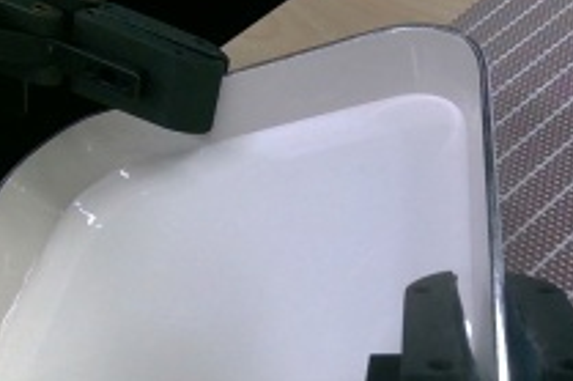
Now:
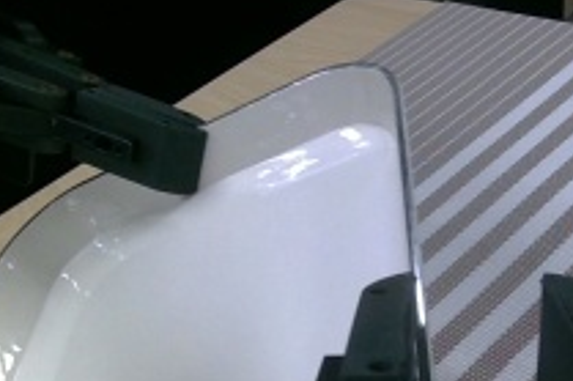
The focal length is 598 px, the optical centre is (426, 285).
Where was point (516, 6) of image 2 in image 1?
out of view
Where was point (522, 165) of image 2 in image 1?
out of view
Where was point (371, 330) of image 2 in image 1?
on the gripper
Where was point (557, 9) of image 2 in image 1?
out of view
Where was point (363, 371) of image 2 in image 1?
on the gripper
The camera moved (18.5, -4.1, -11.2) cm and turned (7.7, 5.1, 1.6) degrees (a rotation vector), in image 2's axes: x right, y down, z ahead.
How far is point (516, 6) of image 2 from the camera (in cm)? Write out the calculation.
Match in image 1: out of view, so can't triangulate
Estimated depth ~ 120.3 cm
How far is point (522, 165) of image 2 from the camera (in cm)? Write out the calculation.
Match in image 1: out of view, so can't triangulate
Estimated depth ~ 30.8 cm
